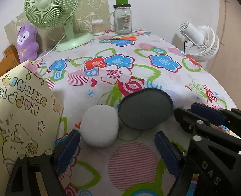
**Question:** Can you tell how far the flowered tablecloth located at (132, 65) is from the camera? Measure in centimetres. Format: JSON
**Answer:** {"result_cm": 22.2}

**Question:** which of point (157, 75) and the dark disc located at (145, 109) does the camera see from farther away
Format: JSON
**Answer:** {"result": "point (157, 75)"}

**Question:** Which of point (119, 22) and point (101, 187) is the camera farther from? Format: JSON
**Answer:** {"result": "point (119, 22)"}

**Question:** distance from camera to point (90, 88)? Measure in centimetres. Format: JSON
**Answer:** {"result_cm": 18.0}

